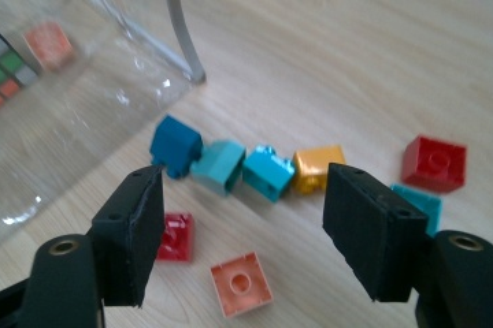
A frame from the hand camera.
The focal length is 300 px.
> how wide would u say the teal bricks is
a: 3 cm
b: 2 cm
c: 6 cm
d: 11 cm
a
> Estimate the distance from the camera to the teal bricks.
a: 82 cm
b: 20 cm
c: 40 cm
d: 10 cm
b
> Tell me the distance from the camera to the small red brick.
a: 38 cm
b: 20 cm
b
